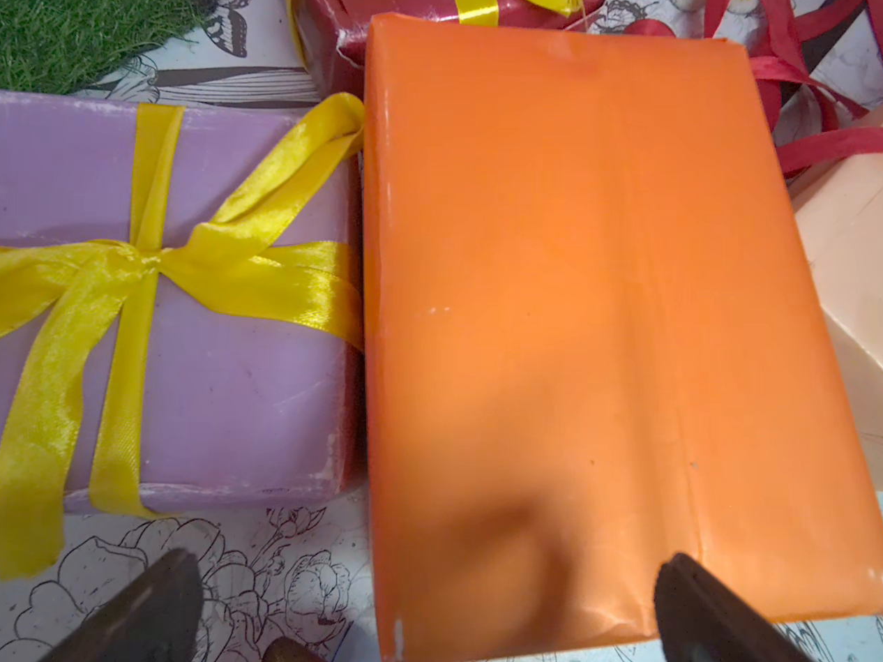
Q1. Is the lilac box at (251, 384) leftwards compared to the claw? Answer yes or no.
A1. yes

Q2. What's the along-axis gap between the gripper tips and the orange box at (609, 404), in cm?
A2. 3.9 cm

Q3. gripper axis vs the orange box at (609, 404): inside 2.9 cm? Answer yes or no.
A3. no

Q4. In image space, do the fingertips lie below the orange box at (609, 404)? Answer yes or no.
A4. yes

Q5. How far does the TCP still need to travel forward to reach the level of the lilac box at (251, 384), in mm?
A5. 59 mm

